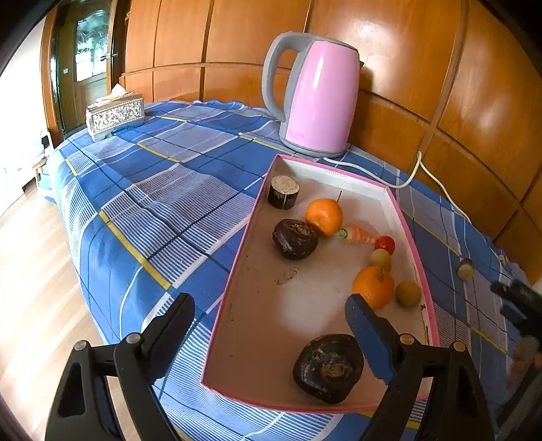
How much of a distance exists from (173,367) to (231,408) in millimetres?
57

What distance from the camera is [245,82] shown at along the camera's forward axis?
0.54 metres

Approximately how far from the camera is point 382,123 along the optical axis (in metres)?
0.41

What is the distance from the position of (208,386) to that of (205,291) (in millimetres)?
83

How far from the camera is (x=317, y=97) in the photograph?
300 millimetres

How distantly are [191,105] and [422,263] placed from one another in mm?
780

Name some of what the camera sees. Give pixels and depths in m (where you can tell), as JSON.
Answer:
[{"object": "red cherry fruit", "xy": [384, 244], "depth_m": 0.208}, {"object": "small carrot", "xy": [359, 234], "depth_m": 0.219}, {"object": "pink kettle", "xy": [318, 98], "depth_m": 0.301}, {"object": "silver tissue box", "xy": [113, 115], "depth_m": 0.359}, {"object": "pink-rimmed box", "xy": [419, 257]}, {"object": "rice roll", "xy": [284, 191], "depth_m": 0.232}]

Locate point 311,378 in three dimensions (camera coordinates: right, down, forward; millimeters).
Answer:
(26, 90, 108)

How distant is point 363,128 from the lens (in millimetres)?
453

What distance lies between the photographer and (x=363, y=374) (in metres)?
0.13

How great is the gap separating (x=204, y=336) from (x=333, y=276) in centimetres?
12.8

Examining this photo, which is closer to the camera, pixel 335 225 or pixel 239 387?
pixel 239 387

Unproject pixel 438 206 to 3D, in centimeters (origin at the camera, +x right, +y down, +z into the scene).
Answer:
(40.1, -7.1, 36.9)

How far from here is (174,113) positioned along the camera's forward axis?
0.51m

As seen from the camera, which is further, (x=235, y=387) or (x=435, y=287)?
(x=435, y=287)

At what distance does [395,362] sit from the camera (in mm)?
57

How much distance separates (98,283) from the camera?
173 mm

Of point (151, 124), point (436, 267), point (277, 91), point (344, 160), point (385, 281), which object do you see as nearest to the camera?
point (385, 281)
